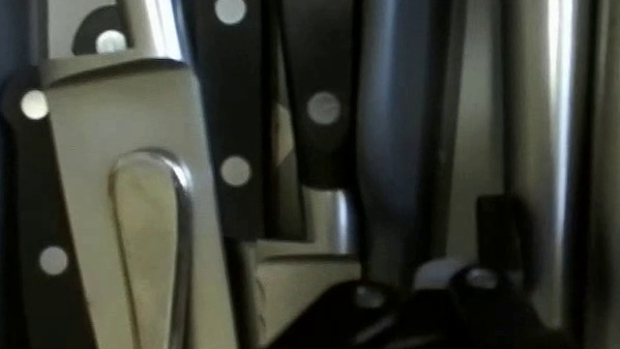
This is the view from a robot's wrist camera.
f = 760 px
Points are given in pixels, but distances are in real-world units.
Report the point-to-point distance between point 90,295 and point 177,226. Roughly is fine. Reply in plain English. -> approx 30 mm
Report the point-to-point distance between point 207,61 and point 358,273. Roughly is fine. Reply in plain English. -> approx 62 mm
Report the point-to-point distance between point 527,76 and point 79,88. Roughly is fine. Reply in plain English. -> approx 107 mm
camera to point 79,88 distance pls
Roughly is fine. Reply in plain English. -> That's 193 mm.
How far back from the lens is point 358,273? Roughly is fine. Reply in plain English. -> 187 mm or so.
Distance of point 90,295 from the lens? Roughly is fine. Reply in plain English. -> Depth: 200 mm.
